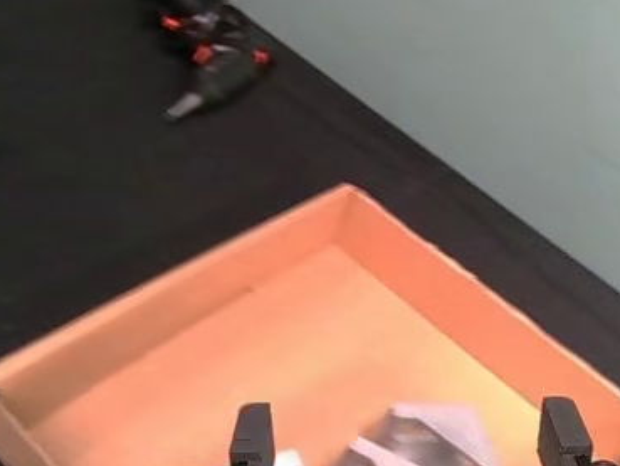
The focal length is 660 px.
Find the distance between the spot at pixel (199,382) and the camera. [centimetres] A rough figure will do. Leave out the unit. 29
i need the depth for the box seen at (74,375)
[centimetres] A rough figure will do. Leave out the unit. 26
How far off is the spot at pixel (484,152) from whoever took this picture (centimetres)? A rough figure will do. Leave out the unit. 77
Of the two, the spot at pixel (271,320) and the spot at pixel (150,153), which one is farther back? spot at pixel (150,153)
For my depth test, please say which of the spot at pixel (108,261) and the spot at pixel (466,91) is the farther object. spot at pixel (466,91)
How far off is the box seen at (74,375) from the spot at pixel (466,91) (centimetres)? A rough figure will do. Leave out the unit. 61
